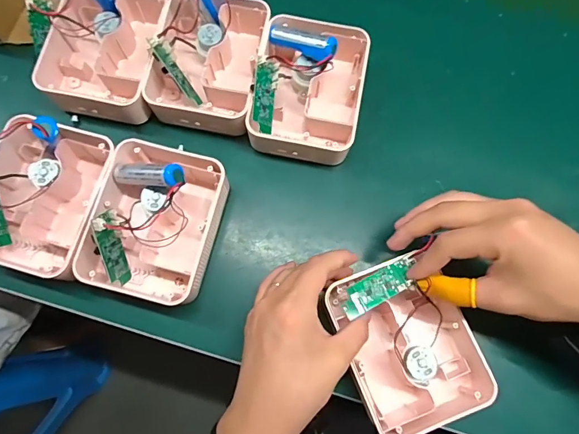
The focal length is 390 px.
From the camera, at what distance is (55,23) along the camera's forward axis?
1.196 ft

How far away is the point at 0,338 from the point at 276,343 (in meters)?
0.441

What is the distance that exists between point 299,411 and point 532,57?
42.7 cm

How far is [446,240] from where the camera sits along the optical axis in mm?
278

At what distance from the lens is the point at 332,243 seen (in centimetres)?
37.7

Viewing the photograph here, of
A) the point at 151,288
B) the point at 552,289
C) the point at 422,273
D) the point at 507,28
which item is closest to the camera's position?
the point at 552,289

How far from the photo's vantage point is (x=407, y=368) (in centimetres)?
30.8

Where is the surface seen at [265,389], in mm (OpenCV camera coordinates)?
(-16, 118, 266)

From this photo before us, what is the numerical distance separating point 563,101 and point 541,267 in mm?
255

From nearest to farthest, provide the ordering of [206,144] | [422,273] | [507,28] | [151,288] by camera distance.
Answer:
[422,273]
[151,288]
[206,144]
[507,28]

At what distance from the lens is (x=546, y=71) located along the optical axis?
42.2 cm

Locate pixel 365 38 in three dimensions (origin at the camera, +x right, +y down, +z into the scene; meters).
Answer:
(0.072, -0.168, 0.373)

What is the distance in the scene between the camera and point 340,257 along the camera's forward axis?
30.9cm

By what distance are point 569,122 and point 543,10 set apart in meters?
0.142

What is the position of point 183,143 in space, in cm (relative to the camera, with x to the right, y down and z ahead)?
(-10.4, -7.2, 38.5)

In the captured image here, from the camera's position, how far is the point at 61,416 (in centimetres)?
84.2

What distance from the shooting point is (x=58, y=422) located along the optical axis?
2.763 ft

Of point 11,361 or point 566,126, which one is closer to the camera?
point 566,126

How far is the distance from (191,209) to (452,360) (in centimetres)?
26.8

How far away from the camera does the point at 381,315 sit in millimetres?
349

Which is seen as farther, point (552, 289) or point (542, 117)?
point (542, 117)

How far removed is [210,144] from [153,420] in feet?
3.656

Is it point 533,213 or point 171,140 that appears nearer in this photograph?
point 533,213
